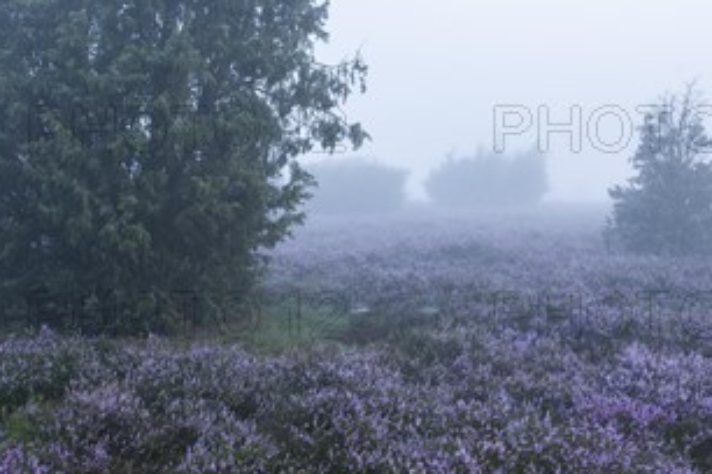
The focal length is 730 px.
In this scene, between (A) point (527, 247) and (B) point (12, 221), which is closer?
(B) point (12, 221)

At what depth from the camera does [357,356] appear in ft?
29.0

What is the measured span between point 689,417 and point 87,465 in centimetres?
555

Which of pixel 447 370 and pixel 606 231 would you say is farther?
pixel 606 231

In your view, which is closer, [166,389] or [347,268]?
[166,389]

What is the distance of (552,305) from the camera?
12317mm

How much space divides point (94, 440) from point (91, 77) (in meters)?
5.32

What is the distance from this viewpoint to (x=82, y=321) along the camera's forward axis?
976 centimetres

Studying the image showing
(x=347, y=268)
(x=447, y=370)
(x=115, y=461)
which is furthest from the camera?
(x=347, y=268)

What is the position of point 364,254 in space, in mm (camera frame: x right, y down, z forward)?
(159, 469, 21225)

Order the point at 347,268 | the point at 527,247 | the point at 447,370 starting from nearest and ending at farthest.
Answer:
the point at 447,370, the point at 347,268, the point at 527,247

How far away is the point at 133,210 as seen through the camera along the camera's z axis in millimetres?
9587

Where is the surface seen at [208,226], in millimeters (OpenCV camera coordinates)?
(-2146, -157, 10281)

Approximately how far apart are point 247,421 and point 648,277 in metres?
11.9

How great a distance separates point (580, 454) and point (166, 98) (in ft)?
21.6

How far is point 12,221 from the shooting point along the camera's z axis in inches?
376

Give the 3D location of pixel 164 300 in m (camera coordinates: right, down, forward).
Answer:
(-2.79, 0.92, 10.27)

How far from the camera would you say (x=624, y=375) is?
858 cm

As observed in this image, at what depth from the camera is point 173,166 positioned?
1022cm

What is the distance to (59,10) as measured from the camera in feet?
33.6

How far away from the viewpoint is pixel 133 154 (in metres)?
9.73

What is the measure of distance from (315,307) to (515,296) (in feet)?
11.5

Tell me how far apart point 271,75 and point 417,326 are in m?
4.41
